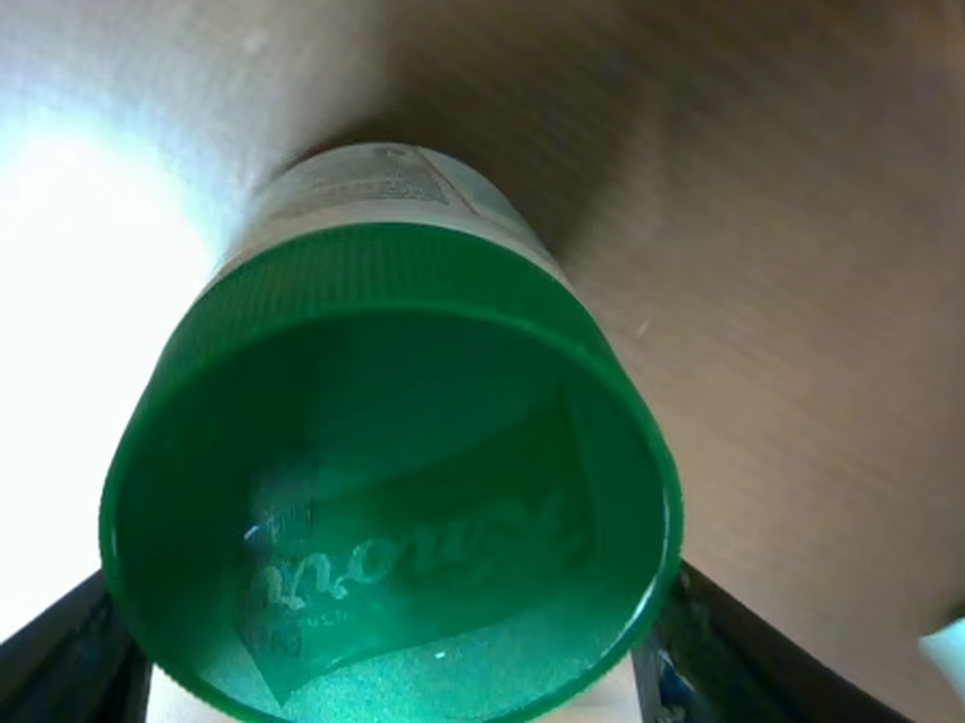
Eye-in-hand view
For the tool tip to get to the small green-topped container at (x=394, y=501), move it 0.00m to the right, 0.02m up and 0.01m back.
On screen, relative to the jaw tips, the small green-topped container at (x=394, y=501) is higher.
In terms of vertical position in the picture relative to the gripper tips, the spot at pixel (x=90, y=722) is further down.
